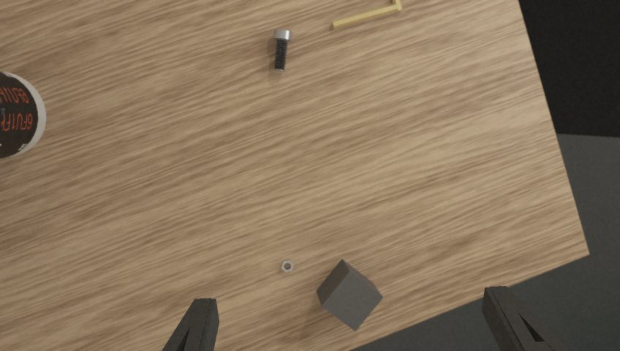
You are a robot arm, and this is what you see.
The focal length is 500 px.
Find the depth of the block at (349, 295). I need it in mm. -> Around 410 millimeters.
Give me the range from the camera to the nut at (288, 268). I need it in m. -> Somewhere near 0.436 meters.
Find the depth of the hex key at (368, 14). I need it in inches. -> Close to 16.3 inches.
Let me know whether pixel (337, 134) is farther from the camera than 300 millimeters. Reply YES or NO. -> YES.
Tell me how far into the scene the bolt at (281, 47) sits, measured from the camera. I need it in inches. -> Depth: 15.9 inches.
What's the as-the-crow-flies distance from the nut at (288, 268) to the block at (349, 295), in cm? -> Straight line: 6.0 centimeters.
